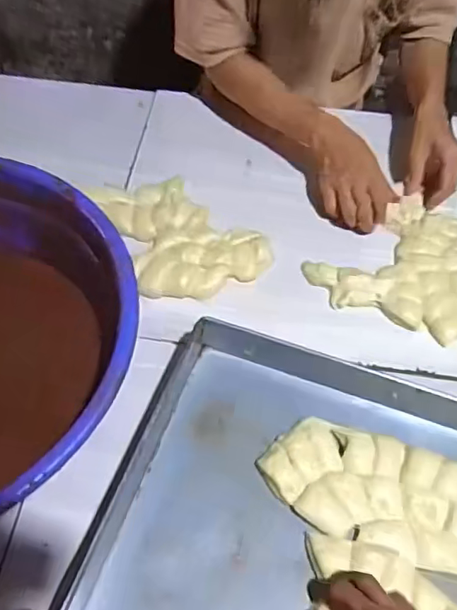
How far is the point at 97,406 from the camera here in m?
0.45

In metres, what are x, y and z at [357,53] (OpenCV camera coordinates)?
(0.208, -0.405, 0.902)

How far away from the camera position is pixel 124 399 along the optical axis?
0.59 metres

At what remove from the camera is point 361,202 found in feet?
2.45

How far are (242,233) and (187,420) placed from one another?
282 millimetres

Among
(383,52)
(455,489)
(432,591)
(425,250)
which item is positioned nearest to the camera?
(432,591)

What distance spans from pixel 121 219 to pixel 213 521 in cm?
42.3

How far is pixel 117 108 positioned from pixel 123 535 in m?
0.68

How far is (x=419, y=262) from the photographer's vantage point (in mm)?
734

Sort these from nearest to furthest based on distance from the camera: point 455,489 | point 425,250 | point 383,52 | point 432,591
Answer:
point 432,591, point 455,489, point 425,250, point 383,52

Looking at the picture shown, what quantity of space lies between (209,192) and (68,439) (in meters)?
0.50

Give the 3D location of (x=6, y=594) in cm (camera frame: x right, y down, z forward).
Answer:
(-20.7, 27.0, 48.5)

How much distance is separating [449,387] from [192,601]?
37.8 centimetres

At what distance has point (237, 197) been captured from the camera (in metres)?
0.83

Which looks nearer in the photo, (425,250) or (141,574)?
(141,574)

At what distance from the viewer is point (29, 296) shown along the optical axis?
1.991 ft

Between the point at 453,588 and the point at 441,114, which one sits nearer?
the point at 453,588

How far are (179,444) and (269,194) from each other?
0.42m

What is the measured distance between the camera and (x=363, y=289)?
2.266 feet

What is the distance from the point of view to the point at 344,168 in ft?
2.45

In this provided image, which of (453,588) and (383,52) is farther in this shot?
(383,52)

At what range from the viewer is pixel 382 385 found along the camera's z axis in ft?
1.96

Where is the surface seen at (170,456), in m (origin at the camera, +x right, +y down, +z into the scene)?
(-0.062, 0.161, 0.564)
